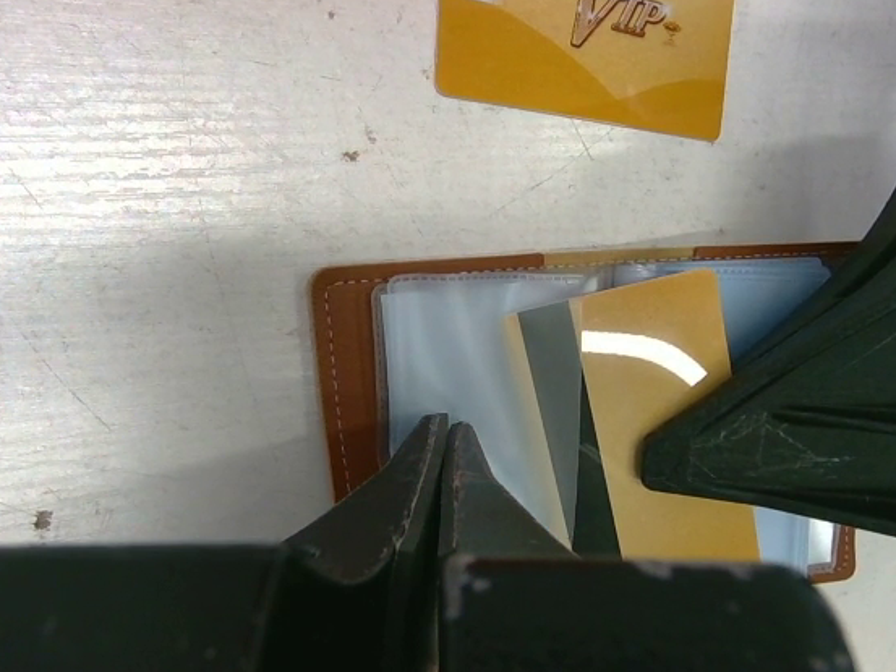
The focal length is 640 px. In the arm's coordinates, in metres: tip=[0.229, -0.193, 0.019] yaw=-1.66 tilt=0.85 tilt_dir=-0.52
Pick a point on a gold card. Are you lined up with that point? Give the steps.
Gold card: at (621, 46)
Spot straight below the gripper: (433, 427)
Offset right in the picture ≈ 0.050 m
Offset up in the picture ≈ 0.096 m
Picture right, in the arm's axes = (cos(yaw), sin(yaw)) = (cos(-1.66), sin(-1.66)) = (-0.089, -0.996)
Picture up, in the arm's axes = (-sin(yaw), cos(yaw)) = (0.996, -0.089)
Move = offset right × picture right + offset up × picture up = 0.050 × (-0.089, -0.996) + 0.096 × (0.996, -0.089) = (0.091, -0.058) m
New position = tip + move = (0.229, -0.193) + (0.091, -0.058) = (0.320, -0.251) m
Distance to move = √(0.091² + (-0.058)²) = 0.108 m
Lined up (within 0.02 m)? 0.108 ≥ 0.02, so no
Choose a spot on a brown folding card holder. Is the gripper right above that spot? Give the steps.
Brown folding card holder: at (344, 290)
Spot straight below the gripper: (433, 427)
Offset right in the picture ≈ -0.022 m
Offset up in the picture ≈ 0.034 m
Picture right, in the arm's axes = (cos(yaw), sin(yaw)) = (cos(-1.66), sin(-1.66)) = (-0.089, -0.996)
Picture up, in the arm's axes = (-sin(yaw), cos(yaw)) = (0.996, -0.089)
Move = offset right × picture right + offset up × picture up = -0.022 × (-0.089, -0.996) + 0.034 × (0.996, -0.089) = (0.036, 0.019) m
New position = tip + move = (0.229, -0.193) + (0.036, 0.019) = (0.265, -0.174) m
Distance to move = √(0.036² + 0.019²) = 0.041 m
Lined up (within 0.02 m)? 0.041 ≥ 0.02, so no
